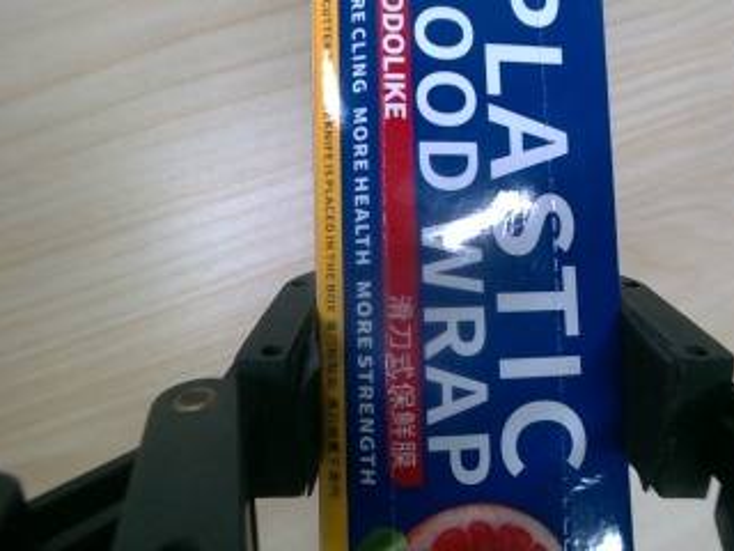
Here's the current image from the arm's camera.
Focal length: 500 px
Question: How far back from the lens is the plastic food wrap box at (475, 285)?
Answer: 0.086 m

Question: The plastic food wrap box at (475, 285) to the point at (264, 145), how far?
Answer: 0.104 m

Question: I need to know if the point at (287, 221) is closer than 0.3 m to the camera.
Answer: Yes

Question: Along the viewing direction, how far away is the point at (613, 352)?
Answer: 0.085 m

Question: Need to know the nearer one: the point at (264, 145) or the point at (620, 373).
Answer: The point at (620, 373)

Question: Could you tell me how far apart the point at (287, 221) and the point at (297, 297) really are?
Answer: 0.079 m

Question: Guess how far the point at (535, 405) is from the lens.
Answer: 0.083 m

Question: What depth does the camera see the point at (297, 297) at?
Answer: 0.092 m

